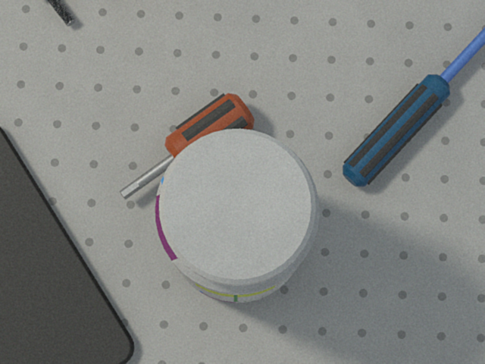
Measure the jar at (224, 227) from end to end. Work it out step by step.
Real span ≈ 7.2 cm
Edges: (186, 279), (286, 146)
Span in pixels = √((286 − 186)² + (279 − 146)²) = 166 px
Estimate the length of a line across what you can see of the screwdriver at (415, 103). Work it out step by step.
Real span ≈ 1.8 cm
Edges: (406, 94), (431, 118)
Span in pixels = √((431 − 406)² + (118 − 94)²) = 35 px
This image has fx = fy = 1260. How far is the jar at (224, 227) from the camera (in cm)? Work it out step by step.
Distance = focal length × real span ÷ span in pixels = 1260 × 7.2 ÷ 166 = 54.7 cm
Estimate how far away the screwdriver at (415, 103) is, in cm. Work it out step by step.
Distance = focal length × real span ÷ span in pixels = 1260 × 1.8 ÷ 35 = 64.8 cm
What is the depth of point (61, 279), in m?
0.64
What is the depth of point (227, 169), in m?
0.52
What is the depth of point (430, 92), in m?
0.65
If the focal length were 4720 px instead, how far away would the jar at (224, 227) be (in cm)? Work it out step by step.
Distance = focal length × real span ÷ span in pixels = 4720 × 7.2 ÷ 166 = 204.7 cm
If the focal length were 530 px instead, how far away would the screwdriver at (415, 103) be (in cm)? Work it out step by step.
Distance = focal length × real span ÷ span in pixels = 530 × 1.8 ÷ 35 = 27.3 cm
